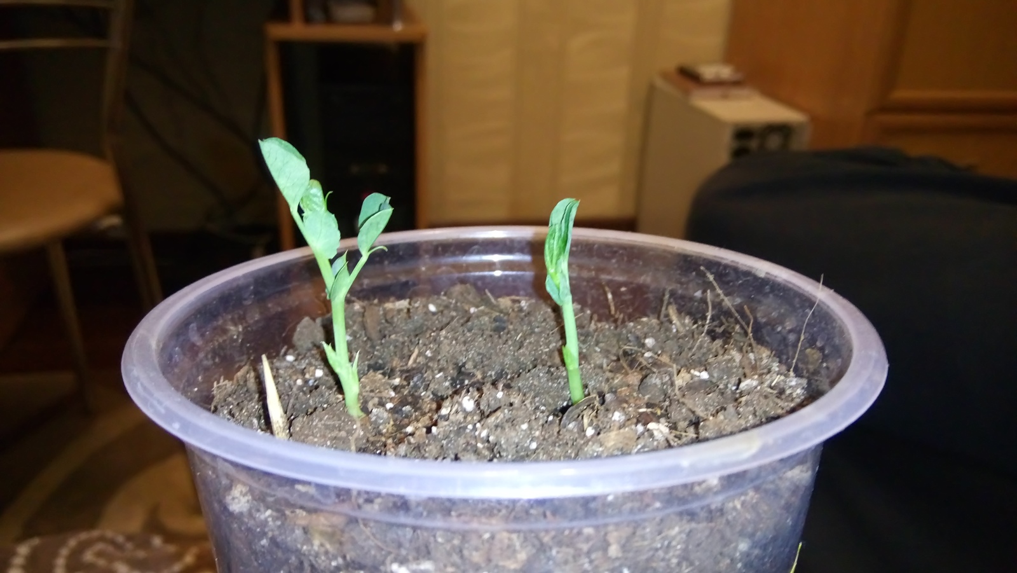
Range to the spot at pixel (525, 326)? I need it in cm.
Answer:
21.6cm or so.
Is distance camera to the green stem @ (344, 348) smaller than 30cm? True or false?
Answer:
true
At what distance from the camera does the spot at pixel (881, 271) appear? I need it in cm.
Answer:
The depth is 26.7cm.
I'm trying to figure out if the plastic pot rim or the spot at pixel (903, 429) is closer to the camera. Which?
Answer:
The plastic pot rim is nearer the lens.
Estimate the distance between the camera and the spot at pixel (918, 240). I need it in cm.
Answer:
It's about 26.6cm away.
